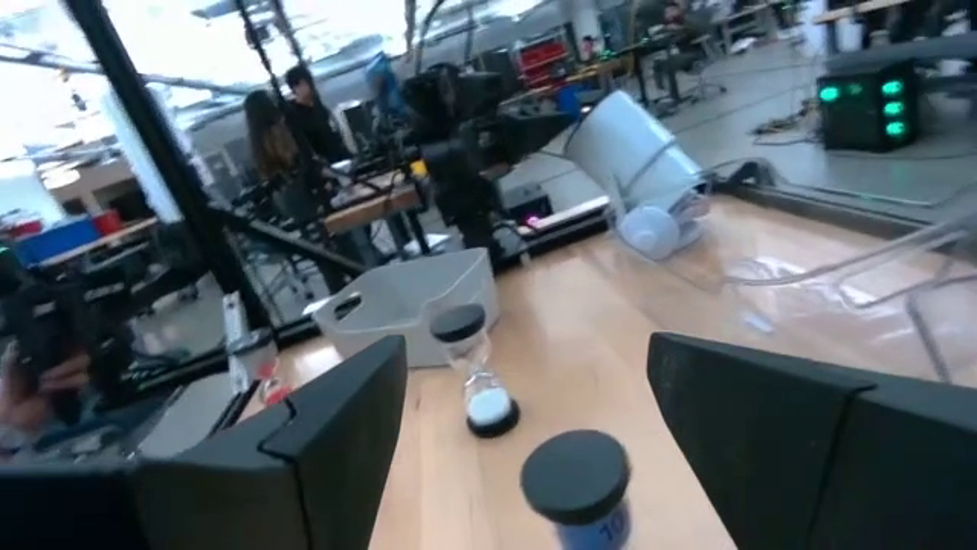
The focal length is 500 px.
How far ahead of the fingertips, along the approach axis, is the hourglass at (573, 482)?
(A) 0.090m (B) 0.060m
B
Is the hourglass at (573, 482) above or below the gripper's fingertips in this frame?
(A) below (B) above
A
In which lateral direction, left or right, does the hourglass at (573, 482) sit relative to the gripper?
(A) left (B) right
B
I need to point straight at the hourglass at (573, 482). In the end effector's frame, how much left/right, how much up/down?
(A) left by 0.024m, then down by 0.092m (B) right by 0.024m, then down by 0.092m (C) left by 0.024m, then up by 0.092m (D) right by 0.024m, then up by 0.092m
B
